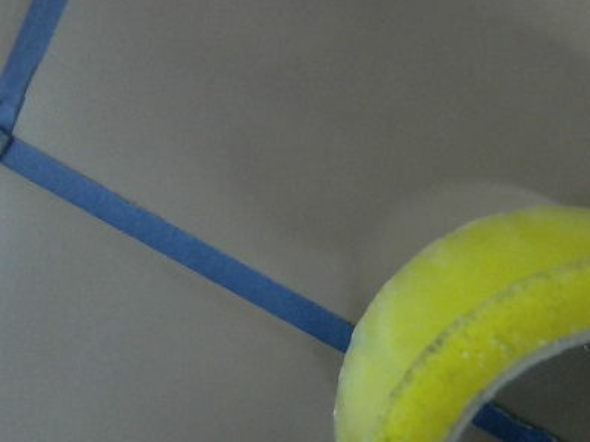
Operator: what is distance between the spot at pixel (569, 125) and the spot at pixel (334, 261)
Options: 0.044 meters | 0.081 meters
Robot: 0.081 meters
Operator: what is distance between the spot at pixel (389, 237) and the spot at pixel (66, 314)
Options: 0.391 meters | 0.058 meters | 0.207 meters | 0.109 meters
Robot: 0.109 meters
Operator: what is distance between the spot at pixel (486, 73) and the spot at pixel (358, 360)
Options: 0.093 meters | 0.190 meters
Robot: 0.093 meters
